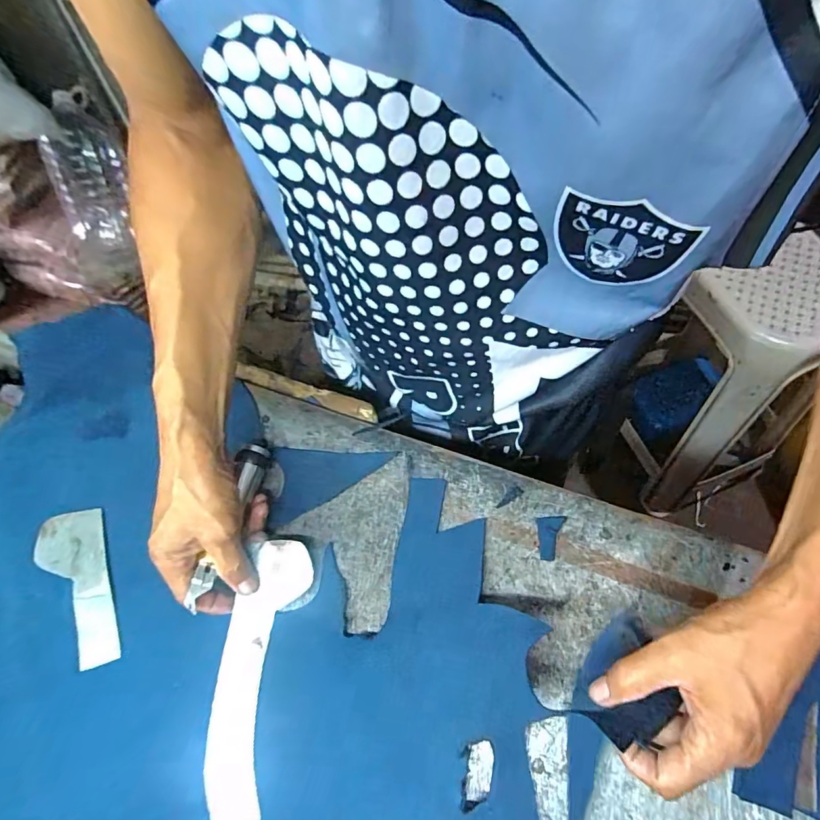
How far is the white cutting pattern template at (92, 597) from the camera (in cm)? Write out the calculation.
Edges: (65, 513), (86, 670)
True span ≈ 13.8 cm
Span in pixels = √((86 − 65)² + (670 − 513)²) = 158 px
Focal length ≈ 480 px
Depth = focal length × true span ÷ span in pixels = 480 × 13.8 ÷ 158 = 41.9 cm
